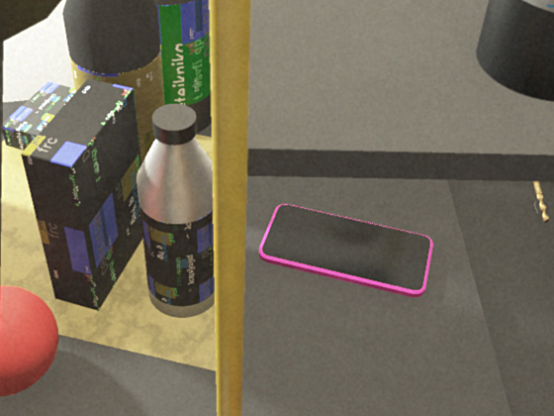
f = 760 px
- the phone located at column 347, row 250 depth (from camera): 661 millimeters.
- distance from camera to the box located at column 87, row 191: 554 millimeters.
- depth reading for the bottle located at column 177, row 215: 547 millimeters.
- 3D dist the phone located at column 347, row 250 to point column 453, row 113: 363 millimeters.
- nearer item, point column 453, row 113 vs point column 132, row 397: Point column 453, row 113.
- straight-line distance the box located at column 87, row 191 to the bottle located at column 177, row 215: 68 millimeters.
